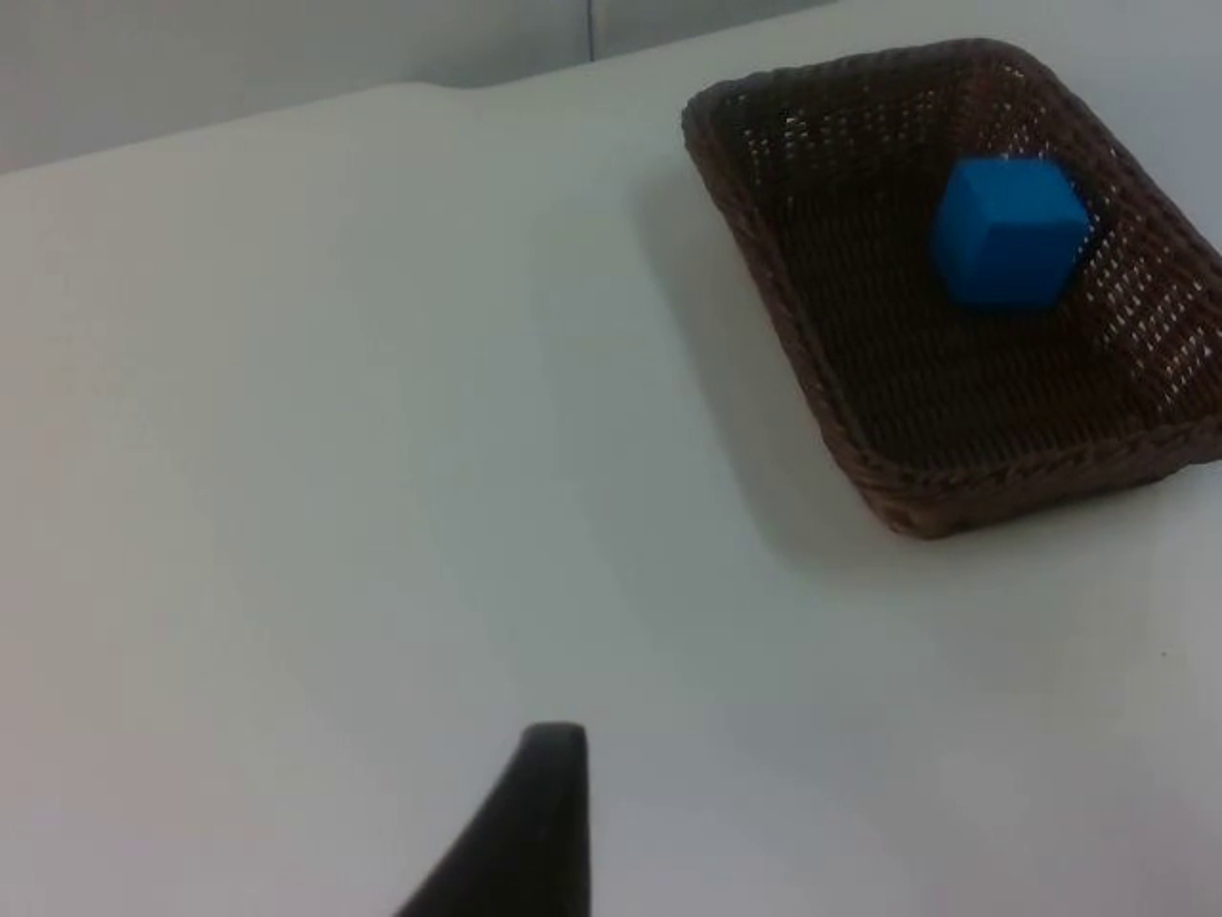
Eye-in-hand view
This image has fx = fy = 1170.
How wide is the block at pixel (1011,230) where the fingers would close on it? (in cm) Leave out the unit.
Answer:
7.4
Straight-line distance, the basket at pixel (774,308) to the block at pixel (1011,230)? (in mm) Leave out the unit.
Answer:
122
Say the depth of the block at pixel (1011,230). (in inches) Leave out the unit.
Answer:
21.0
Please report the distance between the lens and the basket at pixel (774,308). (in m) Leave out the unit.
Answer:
0.499
